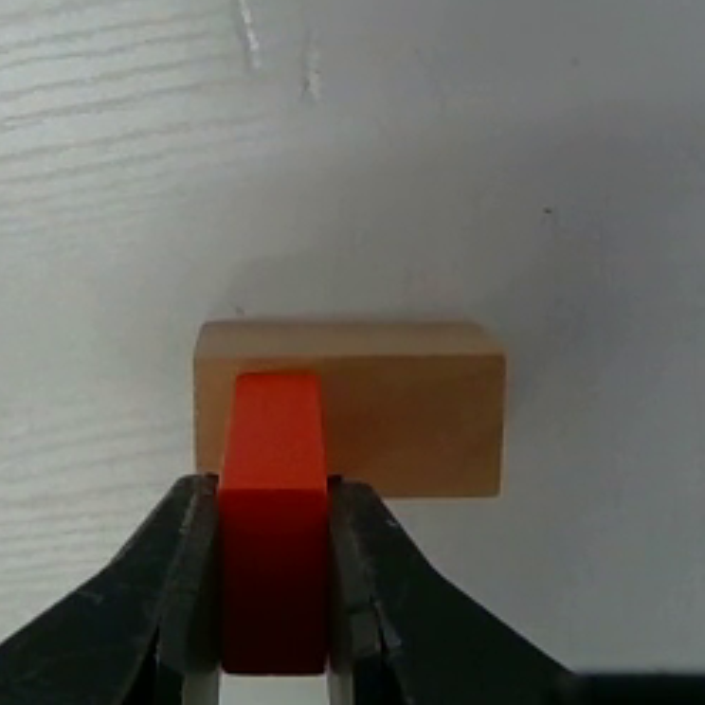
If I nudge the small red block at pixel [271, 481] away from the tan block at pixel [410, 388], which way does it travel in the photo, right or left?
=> Left.
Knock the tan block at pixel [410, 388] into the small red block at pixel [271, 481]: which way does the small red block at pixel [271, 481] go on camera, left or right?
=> Left.
